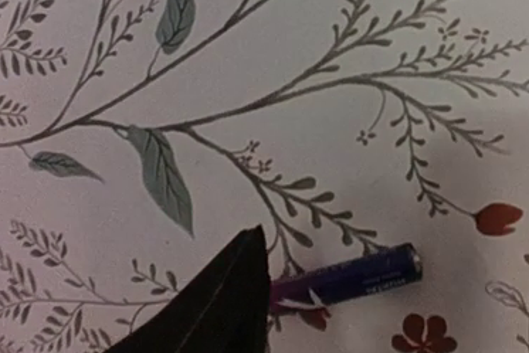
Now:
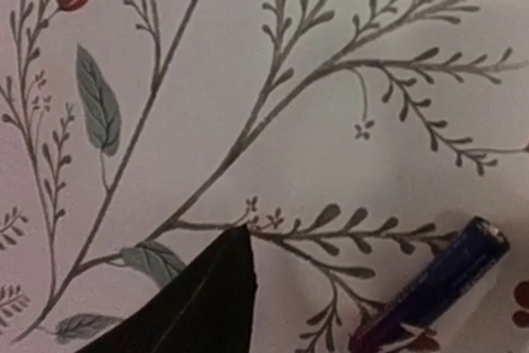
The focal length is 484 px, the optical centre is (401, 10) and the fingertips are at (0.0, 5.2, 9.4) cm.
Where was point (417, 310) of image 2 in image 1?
[329, 285]
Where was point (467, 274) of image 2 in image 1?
[379, 279]
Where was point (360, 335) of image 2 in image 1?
[275, 283]
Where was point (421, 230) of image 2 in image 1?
[365, 232]
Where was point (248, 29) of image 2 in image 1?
[322, 20]
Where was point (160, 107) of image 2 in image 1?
[225, 40]
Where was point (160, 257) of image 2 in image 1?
[159, 147]
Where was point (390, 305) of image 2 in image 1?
[309, 273]
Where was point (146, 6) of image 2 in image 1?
out of view
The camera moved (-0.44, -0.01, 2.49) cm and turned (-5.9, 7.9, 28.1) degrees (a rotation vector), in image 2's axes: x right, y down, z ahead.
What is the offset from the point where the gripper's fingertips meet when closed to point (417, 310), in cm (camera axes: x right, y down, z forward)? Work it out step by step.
Match in image 1: (329, 285)
Lens distortion: noticeable, but triangulation still works here
With the camera's turn undone = (329, 285) rotated by (5.9, -7.9, -28.1) degrees = (390, 244)
Parallax in y = 244 - 310 = -66 px
Pixels from centre = 244 - 10 = 234 px
Depth = (focal length * move down - pixels from centre * move ahead) / parallax = (484 * (-0.01) - 234 * 2.49) / (-66) = (-4.84 - 582.66) / (-66) = -587.5 / (-66) = 8.9 cm
Right of the camera ≈ 0.4 cm
Down from the camera ≈ 6.3 cm
From the fingertips = (right, down, depth) - fingertips = (0.4, 6.3, 8.9) - (0.0, 5.2, 9.4) = (0.4, 1.1, -0.5) cm
If I closed now, would that point be between the fingertips? yes
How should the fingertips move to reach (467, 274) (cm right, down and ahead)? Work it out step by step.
Match in image 1: (379, 279)
Lens distortion: noticeable, but triangulation still works here
With the camera's turn undone = (379, 279) rotated by (5.9, -7.9, -28.1) degrees = (429, 214)
Parallax in y = 214 - 274 = -60 px
Pixels from centre = 214 - 10 = 204 px
Depth = (focal length * move down - pixels from centre * move ahead) / parallax = (484 * (-0.01) - 204 * 2.49) / (-60) = (-4.84 - 507.96) / (-60) = -512.8 / (-60) = 8.5 cm
Right of the camera ≈ 1.3 cm
Down from the camera ≈ 5.2 cm
From the fingertips = (right, down, depth) - fingertips = (1.3, 5.2, 8.5) - (0.0, 5.2, 9.4) = (1.3, 0.0, -0.9) cm
If I closed now, would that point be between the fingertips? yes
